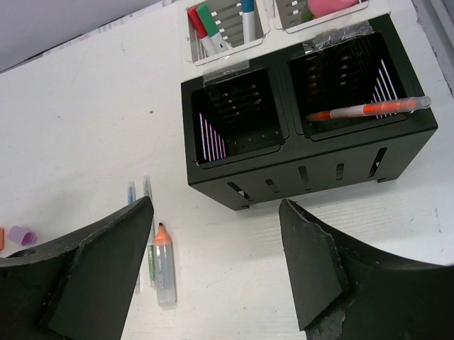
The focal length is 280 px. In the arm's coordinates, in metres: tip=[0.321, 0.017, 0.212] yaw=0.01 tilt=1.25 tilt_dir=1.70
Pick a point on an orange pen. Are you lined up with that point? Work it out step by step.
Orange pen: at (365, 110)
Spot straight below the gripper: (279, 242)
Gap right in the picture ≈ 0.095 m
Gap up in the picture ≈ 0.089 m
Picture right, in the arm's axes = (cos(yaw), sin(yaw)) = (cos(0.01), sin(0.01)) = (1.000, 0.010)
Picture up, in the arm's axes = (-sin(yaw), cos(yaw)) = (-0.010, 1.000)
Move = gap right × picture right + gap up × picture up = 0.095 × (1.000, 0.010) + 0.089 × (-0.010, 1.000) = (0.094, 0.090) m
Target = tip + move = (0.321, 0.017) + (0.094, 0.090) = (0.415, 0.107) m
Distance to move = √(0.094² + 0.090²) = 0.130 m
Lined up (within 0.02 m)? 0.130 ≥ 0.02, so no
